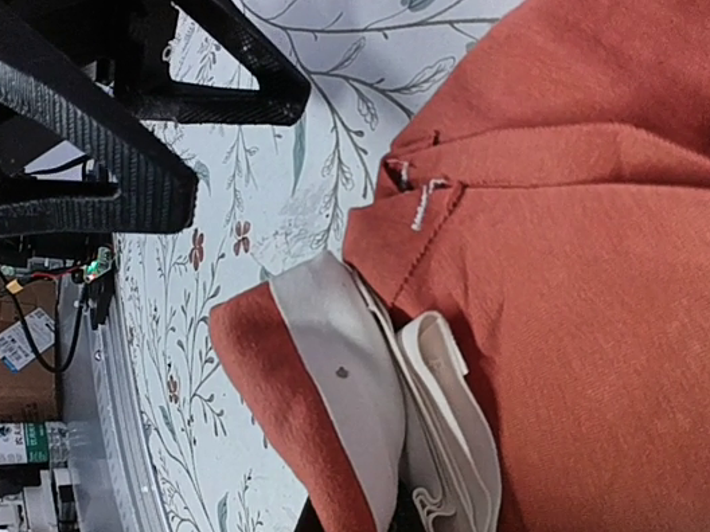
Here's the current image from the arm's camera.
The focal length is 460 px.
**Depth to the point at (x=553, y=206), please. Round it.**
6 centimetres

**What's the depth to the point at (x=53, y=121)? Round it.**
7 centimetres

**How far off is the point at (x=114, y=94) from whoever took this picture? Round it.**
14 centimetres

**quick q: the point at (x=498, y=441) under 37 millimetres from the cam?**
No

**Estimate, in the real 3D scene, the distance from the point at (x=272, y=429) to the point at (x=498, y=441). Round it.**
4 centimetres

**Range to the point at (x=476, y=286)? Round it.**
8 centimetres

